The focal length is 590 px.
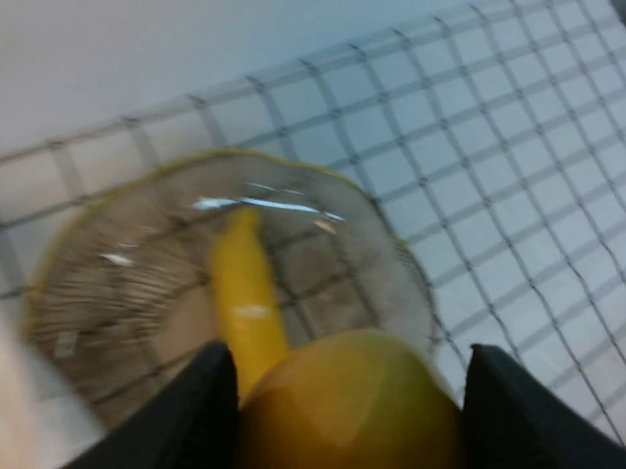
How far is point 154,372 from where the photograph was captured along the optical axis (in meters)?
0.34

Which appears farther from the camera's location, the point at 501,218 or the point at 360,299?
the point at 501,218

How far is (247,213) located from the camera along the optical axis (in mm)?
364

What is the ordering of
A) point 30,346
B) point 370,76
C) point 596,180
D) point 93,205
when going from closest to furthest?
point 30,346
point 93,205
point 370,76
point 596,180

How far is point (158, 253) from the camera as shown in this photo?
365 millimetres

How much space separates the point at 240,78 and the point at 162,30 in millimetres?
61

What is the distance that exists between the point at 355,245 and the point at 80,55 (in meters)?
0.22

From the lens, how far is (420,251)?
442mm

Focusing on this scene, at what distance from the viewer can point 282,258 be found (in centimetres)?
39.8

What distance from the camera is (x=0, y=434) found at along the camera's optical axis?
258mm

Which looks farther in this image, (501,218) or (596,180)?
(596,180)

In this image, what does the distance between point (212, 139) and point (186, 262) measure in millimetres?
92

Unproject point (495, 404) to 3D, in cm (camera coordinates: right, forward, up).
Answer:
(3.0, 9.5, -2.8)

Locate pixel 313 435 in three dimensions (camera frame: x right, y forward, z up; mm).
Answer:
(0, 97, -33)

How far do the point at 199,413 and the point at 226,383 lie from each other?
15 mm

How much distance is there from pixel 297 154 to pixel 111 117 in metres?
0.13

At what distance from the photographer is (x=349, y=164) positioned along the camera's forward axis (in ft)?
1.46

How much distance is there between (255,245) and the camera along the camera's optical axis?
0.35 metres

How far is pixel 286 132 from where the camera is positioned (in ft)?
1.43

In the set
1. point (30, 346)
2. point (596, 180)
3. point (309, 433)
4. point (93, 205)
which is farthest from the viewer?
point (596, 180)

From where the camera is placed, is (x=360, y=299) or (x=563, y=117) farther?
(x=563, y=117)

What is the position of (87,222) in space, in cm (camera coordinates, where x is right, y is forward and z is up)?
(-13.0, 34.7, 0.7)

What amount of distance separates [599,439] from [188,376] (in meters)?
0.06
